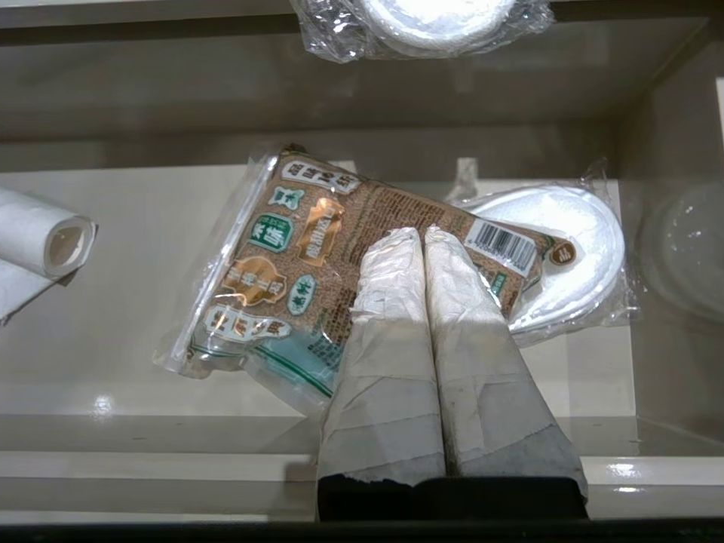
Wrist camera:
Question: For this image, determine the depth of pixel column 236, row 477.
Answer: About 26.4 centimetres.

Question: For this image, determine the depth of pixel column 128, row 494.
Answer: About 24.4 centimetres.

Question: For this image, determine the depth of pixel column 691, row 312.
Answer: About 30.0 centimetres.

